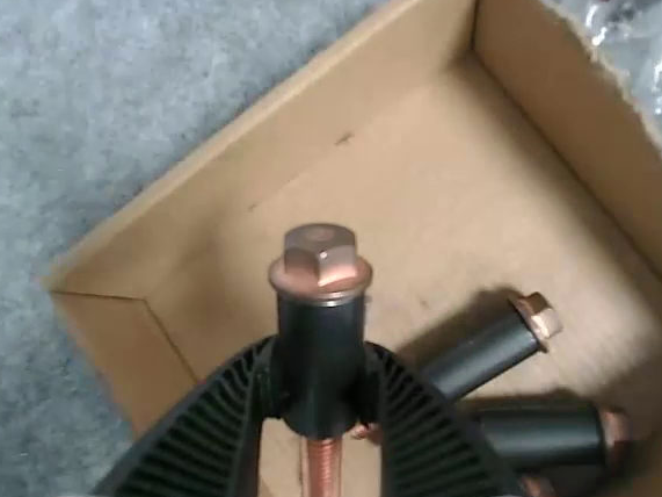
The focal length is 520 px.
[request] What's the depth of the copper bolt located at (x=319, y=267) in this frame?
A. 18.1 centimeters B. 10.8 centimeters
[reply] B
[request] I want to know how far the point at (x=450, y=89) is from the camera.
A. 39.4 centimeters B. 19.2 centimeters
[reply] B
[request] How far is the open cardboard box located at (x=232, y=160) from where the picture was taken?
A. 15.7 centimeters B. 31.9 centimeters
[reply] A
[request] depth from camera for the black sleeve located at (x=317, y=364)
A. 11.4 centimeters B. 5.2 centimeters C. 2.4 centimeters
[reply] A
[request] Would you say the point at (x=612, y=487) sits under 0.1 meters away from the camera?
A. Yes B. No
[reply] B
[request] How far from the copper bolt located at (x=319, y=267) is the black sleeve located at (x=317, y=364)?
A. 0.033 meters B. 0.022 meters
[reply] B
